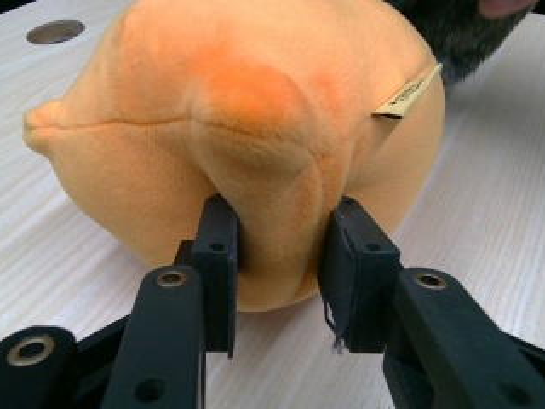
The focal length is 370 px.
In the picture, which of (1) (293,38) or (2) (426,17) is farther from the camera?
(2) (426,17)

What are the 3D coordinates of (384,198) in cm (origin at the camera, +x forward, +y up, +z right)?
(11.9, 0.2, 3.5)

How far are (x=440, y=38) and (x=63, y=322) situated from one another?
228 mm

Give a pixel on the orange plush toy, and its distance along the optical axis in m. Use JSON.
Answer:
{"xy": [244, 128], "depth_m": 0.075}

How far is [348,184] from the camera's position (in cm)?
10.0

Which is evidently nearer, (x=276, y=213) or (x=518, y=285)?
(x=276, y=213)

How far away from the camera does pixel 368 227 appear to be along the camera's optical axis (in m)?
0.09

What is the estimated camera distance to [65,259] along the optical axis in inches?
6.29

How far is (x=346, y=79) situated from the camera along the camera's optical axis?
0.10 meters

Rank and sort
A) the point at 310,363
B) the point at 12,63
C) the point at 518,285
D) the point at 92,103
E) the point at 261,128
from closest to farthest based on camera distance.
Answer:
1. the point at 261,128
2. the point at 92,103
3. the point at 310,363
4. the point at 518,285
5. the point at 12,63

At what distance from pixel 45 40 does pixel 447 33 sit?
0.31m

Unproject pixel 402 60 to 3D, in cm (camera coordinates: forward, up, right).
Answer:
(12.3, 4.7, 4.2)

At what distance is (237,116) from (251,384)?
3.83 inches

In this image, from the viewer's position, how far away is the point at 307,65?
10.0 centimetres

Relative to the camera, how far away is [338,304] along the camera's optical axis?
85mm

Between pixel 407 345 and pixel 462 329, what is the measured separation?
13 millimetres

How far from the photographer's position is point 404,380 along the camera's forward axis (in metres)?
0.07

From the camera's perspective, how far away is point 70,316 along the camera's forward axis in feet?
0.47
